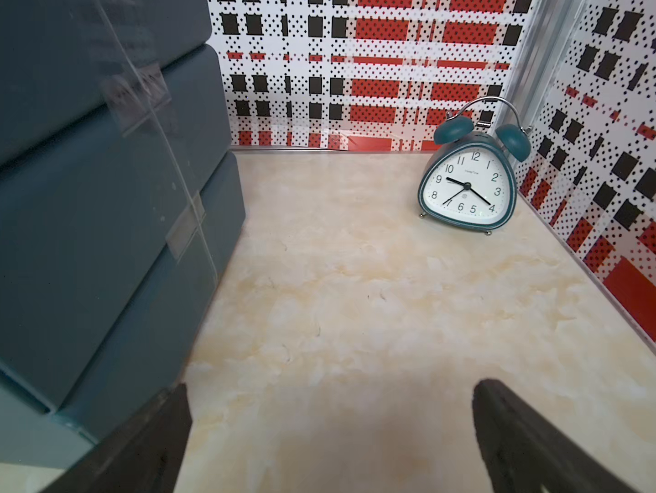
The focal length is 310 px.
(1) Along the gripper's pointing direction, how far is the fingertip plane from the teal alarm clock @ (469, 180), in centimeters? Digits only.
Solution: 21.5
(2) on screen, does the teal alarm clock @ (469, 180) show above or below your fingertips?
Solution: above
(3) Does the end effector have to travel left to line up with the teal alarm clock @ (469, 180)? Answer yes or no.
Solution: no
